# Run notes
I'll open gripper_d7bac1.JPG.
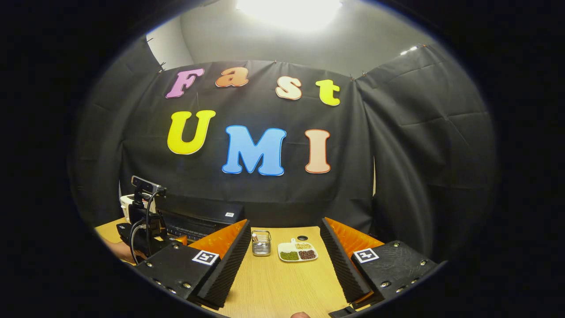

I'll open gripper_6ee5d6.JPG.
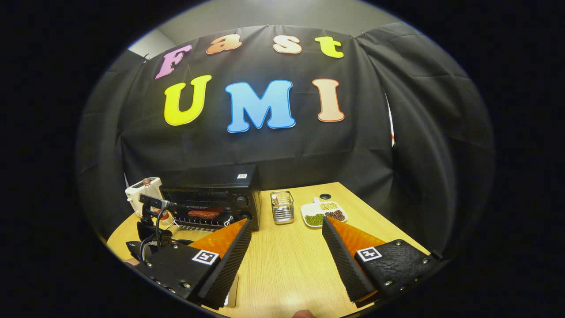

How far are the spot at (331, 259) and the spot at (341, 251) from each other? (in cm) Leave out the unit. 28.4
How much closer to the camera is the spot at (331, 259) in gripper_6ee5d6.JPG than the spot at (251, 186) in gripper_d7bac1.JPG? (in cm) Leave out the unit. 48.9
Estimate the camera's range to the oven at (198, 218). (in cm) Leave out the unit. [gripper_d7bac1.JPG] 38.3
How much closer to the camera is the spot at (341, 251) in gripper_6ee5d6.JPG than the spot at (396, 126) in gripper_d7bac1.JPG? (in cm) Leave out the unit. 61.4
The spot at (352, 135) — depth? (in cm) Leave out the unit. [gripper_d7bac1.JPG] 87.6
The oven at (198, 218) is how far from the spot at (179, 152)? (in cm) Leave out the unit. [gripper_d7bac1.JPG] 54.5
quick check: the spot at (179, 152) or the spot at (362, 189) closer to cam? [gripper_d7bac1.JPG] spot at (179, 152)
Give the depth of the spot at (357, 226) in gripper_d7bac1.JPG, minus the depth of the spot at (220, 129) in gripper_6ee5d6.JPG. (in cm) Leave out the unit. 10.4
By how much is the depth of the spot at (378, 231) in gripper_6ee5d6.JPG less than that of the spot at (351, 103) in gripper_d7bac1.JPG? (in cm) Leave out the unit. 62.3
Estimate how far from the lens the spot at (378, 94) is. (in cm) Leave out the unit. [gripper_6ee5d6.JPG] 67.4
